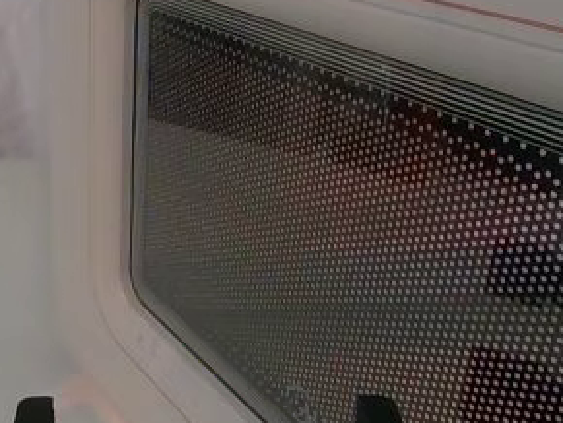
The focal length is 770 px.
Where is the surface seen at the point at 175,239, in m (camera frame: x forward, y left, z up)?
(0.288, 0.040, -0.011)

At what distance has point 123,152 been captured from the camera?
30.1 centimetres

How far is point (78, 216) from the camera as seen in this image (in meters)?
0.332

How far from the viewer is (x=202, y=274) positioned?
0.280 m

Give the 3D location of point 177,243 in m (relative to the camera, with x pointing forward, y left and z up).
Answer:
(0.288, 0.039, -0.012)

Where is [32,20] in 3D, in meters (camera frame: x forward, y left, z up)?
(0.634, 0.215, 0.165)

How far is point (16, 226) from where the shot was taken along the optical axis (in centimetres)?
52.2

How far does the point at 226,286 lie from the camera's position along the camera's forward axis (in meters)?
0.269

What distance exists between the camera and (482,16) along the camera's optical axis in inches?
6.22

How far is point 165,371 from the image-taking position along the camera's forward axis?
304 millimetres

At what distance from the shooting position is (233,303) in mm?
269

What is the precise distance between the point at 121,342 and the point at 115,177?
73 millimetres

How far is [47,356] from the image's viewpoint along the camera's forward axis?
15.55 inches
